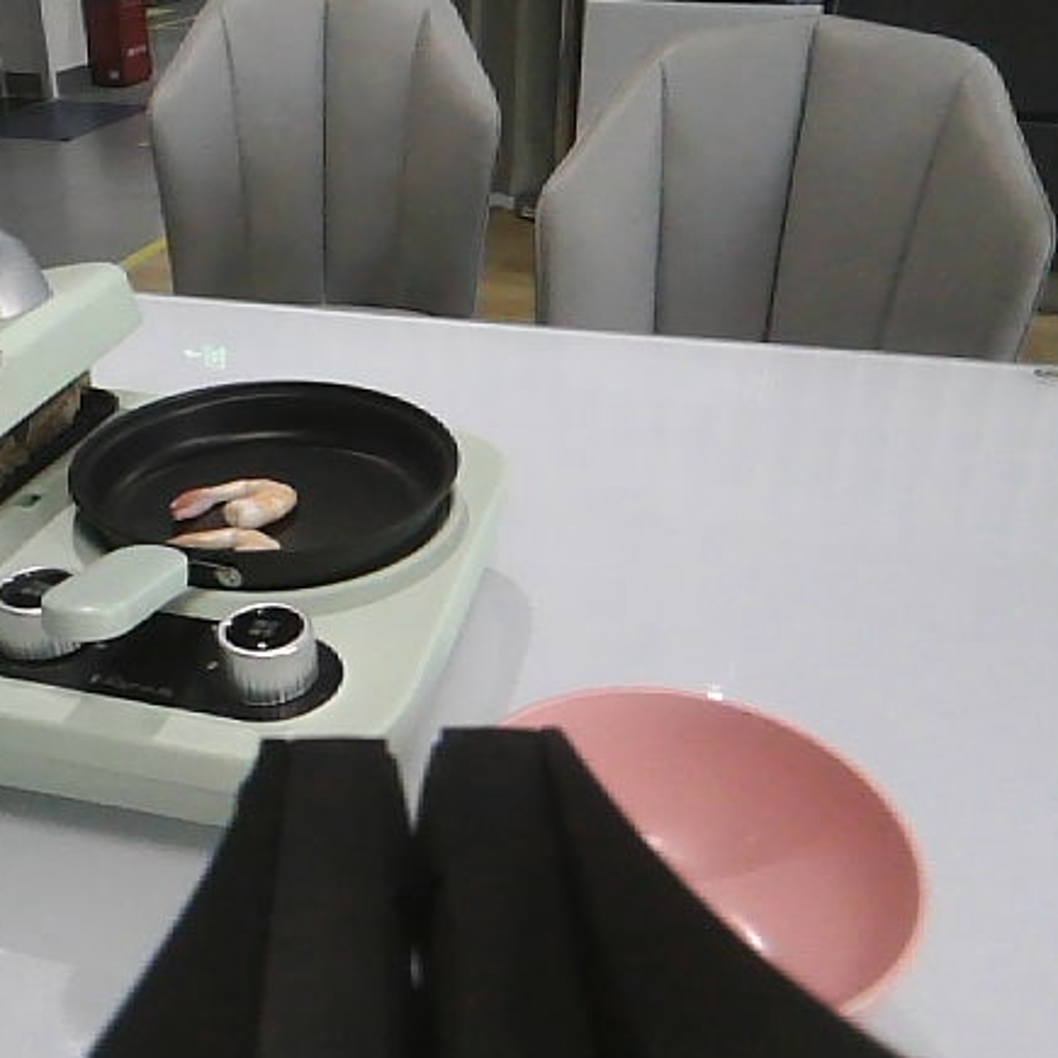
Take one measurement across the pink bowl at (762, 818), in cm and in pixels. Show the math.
Real size ~ 12.0 cm
Edges: (617, 689), (912, 954)
Size in pixels = sqrt((912 - 617)**2 + (954 - 689)**2) = 397 px
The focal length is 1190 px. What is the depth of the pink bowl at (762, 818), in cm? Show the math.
Depth = focal length * real size / size in pixels = 1190 * 12.0 / 397 = 36.0 cm
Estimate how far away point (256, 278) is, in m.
1.79
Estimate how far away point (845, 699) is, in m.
0.49
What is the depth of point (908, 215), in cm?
117.5
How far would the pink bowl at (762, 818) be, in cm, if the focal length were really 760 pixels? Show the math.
Depth = focal length * real size / size in pixels = 760 * 12.0 / 397 = 23.0 cm
